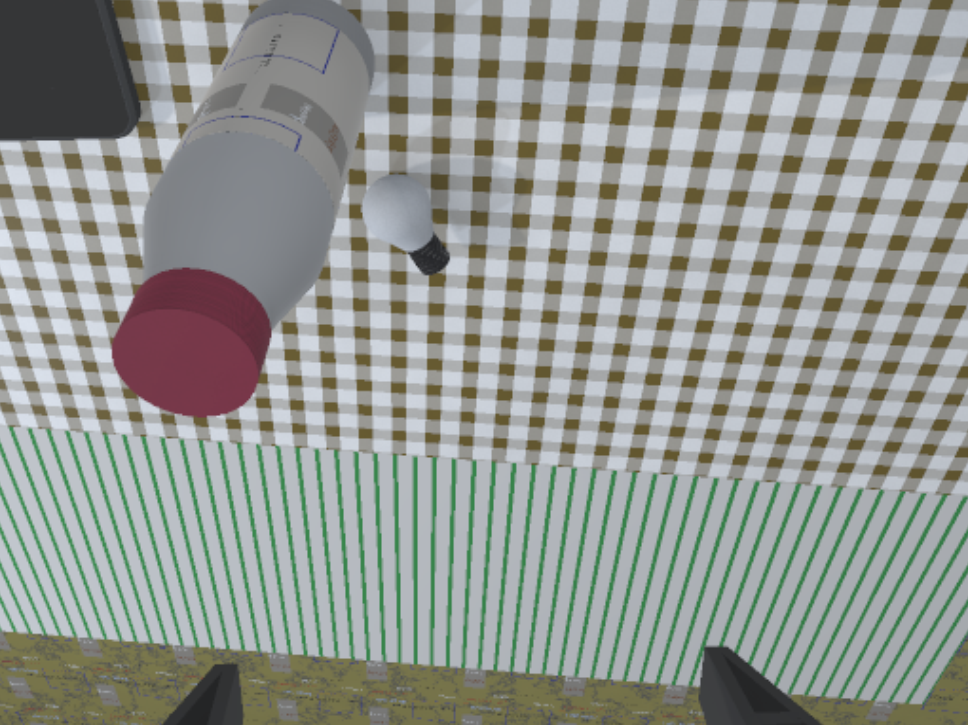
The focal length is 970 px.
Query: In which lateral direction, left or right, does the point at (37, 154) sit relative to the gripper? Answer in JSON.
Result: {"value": "left"}
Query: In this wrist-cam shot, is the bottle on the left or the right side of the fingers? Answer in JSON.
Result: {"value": "left"}
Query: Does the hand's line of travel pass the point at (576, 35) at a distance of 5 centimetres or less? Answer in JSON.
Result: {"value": false}
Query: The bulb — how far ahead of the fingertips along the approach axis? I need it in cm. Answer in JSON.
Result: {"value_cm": 18.0}
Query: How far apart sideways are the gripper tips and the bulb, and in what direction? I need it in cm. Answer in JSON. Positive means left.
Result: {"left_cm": 0.8}
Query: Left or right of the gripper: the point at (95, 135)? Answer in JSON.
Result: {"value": "left"}
